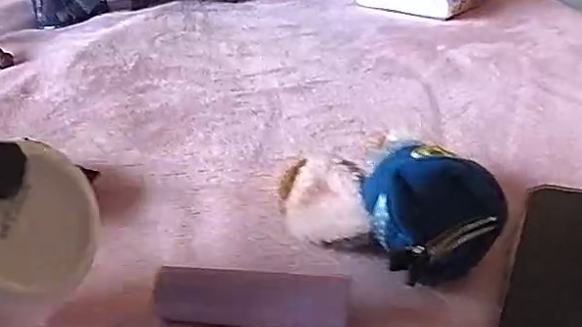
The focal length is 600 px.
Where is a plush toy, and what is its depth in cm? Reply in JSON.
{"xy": [432, 207], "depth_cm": 21.6}
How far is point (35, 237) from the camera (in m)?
0.20
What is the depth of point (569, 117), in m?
0.32
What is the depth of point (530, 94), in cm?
34.8
